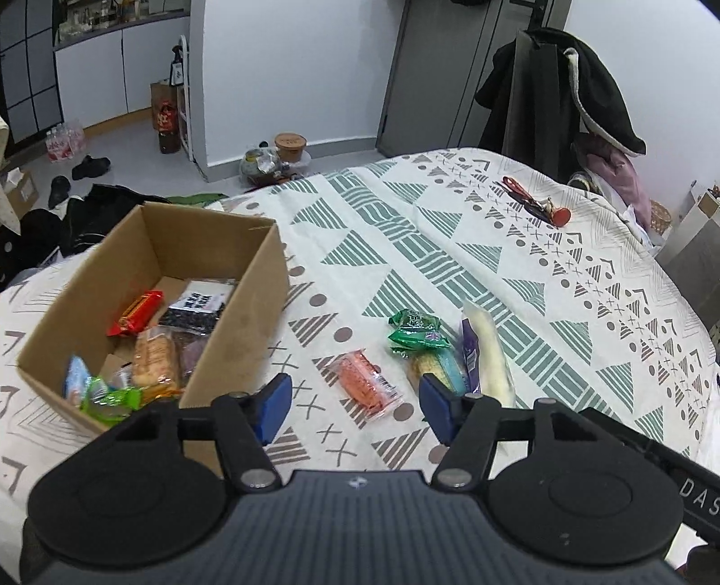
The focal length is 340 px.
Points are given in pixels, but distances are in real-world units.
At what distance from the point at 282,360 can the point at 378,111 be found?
160.4 centimetres

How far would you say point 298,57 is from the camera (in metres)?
1.08

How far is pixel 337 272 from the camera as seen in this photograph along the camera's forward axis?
367 mm

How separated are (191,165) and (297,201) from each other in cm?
122.6

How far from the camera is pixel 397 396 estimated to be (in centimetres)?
26.5

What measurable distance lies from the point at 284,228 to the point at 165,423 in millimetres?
352

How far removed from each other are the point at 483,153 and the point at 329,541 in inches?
30.42

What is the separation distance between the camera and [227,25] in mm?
826

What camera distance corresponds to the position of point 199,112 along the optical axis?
108.1 cm

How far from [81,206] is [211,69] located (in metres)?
0.67

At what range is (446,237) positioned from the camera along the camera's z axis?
1.422 ft

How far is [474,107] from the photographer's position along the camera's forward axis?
1131mm

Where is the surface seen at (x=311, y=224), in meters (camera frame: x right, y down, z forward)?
(-0.057, -0.095, 0.413)

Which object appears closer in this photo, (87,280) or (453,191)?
(87,280)

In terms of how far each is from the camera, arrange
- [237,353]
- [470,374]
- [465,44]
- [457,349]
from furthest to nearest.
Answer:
[465,44] > [457,349] > [470,374] > [237,353]

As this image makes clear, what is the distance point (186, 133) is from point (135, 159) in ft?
1.16

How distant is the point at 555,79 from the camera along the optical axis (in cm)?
49.3

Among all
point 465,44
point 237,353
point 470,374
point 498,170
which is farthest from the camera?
point 465,44

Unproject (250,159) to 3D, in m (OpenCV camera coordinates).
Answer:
(-0.412, -0.546, 1.179)

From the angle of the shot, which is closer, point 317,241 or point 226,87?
point 317,241

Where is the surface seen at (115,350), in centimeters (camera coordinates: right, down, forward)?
(-23.1, 4.9, 25.7)

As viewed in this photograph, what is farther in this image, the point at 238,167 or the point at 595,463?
the point at 238,167

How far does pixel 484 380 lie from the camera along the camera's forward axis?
24.6cm
